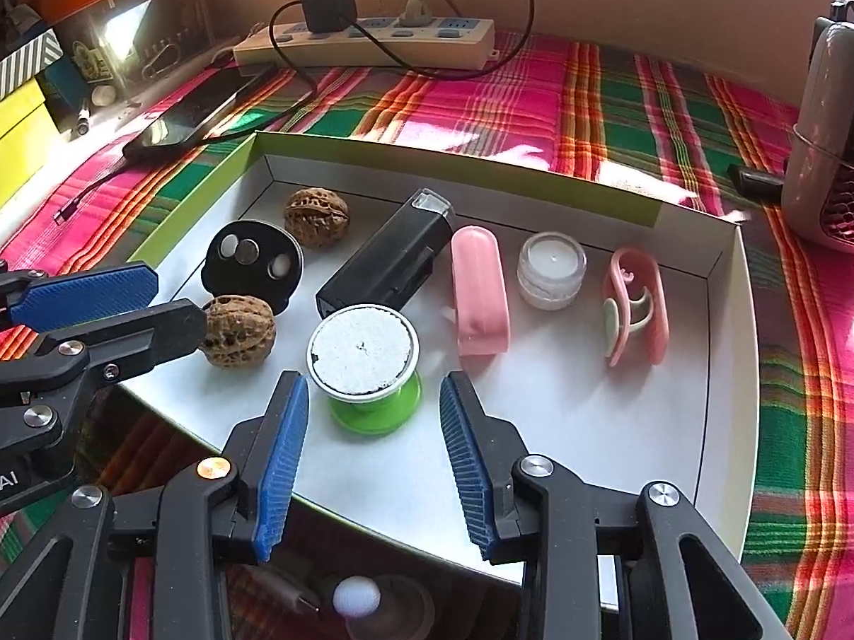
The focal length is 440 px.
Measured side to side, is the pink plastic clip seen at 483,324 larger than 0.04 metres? no
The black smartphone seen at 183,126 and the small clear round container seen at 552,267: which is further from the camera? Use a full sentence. Of the black smartphone seen at 183,126 and the small clear round container seen at 552,267, the more distant from the viewpoint is the black smartphone.
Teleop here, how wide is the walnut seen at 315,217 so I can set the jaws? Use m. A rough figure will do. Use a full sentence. Side to side, the width of the walnut seen at 315,217 is about 0.03 metres.
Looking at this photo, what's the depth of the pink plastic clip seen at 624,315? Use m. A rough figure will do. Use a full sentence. Seen from the camera, the pink plastic clip seen at 624,315 lies at a depth of 0.14 metres.
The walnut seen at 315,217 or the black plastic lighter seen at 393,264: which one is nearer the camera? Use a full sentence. Comparing the walnut seen at 315,217 with the black plastic lighter seen at 393,264, the nearer to the camera is the black plastic lighter.
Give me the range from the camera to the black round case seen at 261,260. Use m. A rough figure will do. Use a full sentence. The depth of the black round case seen at 261,260 is 0.18 metres.
